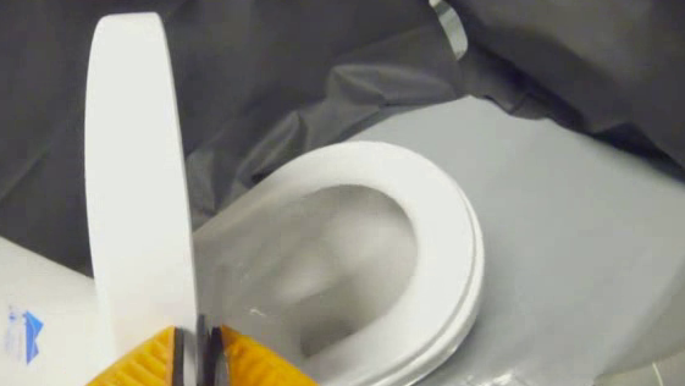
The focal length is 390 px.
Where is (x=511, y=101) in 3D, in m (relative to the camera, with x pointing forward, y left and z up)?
(0.914, -0.454, 0.244)

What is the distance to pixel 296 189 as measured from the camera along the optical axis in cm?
50.6

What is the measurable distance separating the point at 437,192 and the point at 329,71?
0.796 m

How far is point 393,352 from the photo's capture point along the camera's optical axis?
0.330 meters

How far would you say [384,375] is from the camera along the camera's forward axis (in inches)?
13.02

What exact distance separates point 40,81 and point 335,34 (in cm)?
77.9

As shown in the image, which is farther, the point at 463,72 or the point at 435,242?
the point at 463,72

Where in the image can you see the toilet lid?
(134, 181)

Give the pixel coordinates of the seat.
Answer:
[440, 266]

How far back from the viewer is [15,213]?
0.771 meters

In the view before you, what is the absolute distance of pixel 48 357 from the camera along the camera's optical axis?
12.74 inches

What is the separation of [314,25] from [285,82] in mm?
212

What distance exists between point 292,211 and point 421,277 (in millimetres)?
220

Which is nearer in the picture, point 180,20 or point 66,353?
point 66,353

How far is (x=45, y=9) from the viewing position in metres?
0.578

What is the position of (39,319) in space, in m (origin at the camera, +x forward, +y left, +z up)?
(0.352, 0.350, -0.191)

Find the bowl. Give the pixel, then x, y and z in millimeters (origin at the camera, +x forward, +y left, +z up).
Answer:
[342,266], at (569, -4, -122)

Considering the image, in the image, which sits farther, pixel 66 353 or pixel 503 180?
pixel 503 180

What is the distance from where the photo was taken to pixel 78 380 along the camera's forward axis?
337mm

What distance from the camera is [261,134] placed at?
1.147m
